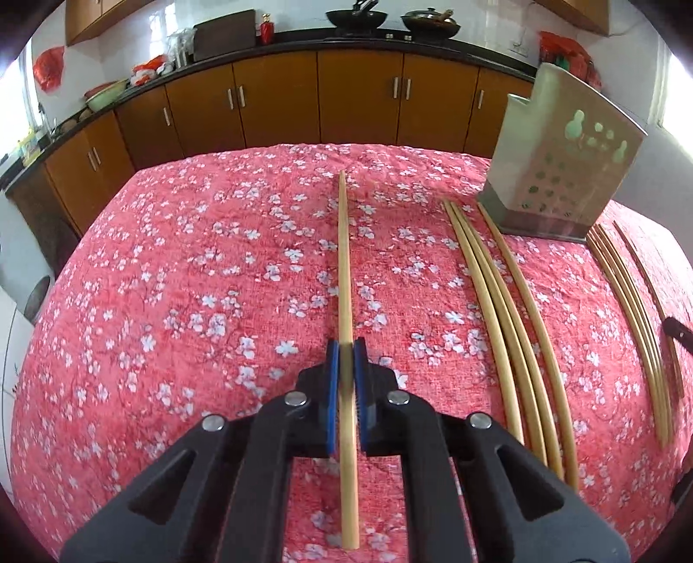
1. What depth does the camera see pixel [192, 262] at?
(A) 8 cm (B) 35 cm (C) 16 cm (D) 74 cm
C
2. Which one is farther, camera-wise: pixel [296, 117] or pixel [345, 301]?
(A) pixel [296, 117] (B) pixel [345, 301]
A
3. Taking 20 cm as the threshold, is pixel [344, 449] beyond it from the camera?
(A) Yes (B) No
B
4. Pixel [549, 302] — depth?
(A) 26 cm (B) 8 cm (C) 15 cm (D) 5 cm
C
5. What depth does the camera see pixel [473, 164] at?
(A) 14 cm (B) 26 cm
B
